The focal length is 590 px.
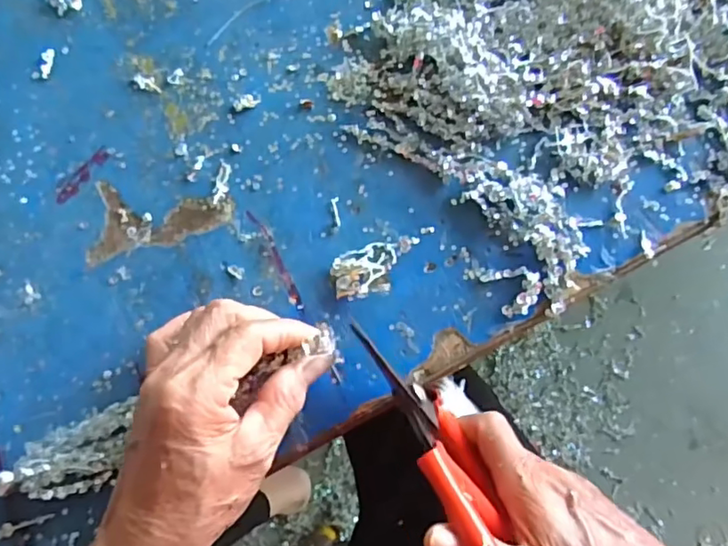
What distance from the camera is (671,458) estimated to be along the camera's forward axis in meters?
0.979

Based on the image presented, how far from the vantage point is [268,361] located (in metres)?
0.293

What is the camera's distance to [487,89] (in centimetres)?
34.0

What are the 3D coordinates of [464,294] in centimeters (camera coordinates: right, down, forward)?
(5.6, 1.2, 32.8)

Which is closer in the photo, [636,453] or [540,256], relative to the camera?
[540,256]

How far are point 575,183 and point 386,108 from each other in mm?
120

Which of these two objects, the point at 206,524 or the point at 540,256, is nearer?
the point at 206,524

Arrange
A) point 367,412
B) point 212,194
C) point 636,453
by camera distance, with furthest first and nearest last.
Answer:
point 636,453, point 212,194, point 367,412

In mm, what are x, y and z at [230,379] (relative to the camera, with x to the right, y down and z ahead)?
(-58, 46, 258)

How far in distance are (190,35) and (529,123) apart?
219mm

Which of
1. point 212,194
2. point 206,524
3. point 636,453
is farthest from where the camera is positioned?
point 636,453

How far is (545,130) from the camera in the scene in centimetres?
35.0

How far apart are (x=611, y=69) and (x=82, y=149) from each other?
321mm

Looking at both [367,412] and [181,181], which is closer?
[367,412]

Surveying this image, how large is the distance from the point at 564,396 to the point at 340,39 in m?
0.802

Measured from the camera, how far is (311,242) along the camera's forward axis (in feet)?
1.106

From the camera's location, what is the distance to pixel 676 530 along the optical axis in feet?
3.041

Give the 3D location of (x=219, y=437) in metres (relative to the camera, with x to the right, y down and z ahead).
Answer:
(-0.063, 0.071, 0.256)

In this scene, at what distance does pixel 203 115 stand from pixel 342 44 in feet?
0.319

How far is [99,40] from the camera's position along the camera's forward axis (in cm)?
37.5

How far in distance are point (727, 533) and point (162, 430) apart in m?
1.017

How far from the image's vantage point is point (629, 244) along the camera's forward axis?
0.332m

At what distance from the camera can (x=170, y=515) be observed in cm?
24.5
